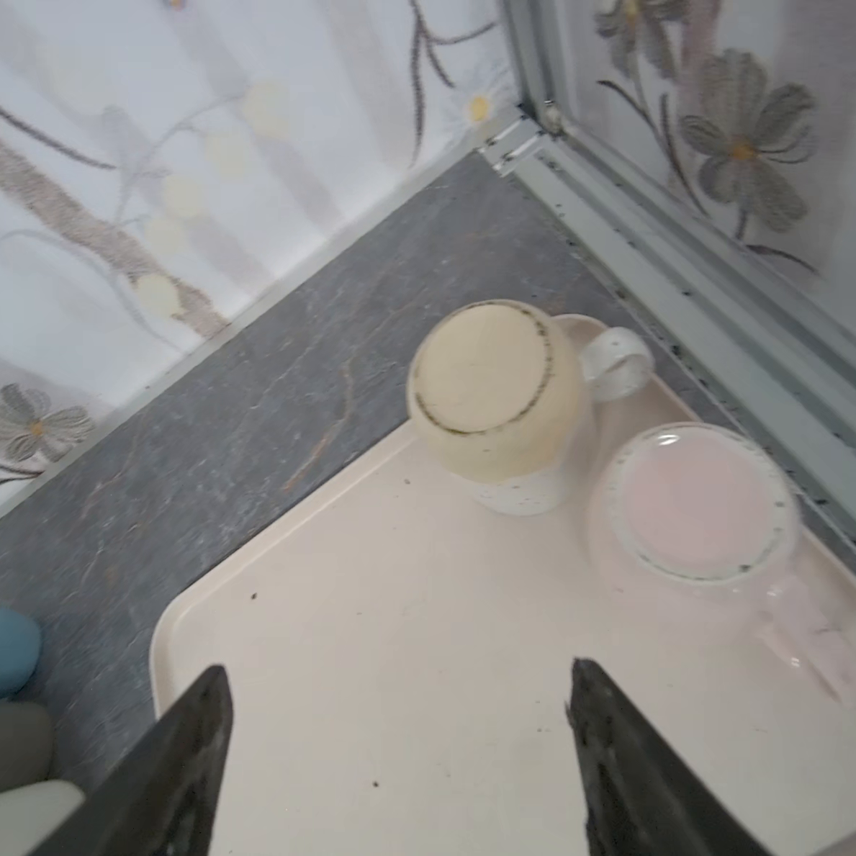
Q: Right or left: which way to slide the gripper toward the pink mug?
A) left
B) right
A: B) right
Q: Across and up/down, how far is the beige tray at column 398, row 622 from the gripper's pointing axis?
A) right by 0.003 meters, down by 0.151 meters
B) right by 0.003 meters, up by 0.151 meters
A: A) right by 0.003 meters, down by 0.151 meters
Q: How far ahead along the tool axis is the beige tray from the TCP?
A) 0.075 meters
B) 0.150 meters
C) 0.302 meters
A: B) 0.150 meters
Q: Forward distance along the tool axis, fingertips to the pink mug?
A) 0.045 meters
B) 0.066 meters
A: B) 0.066 meters
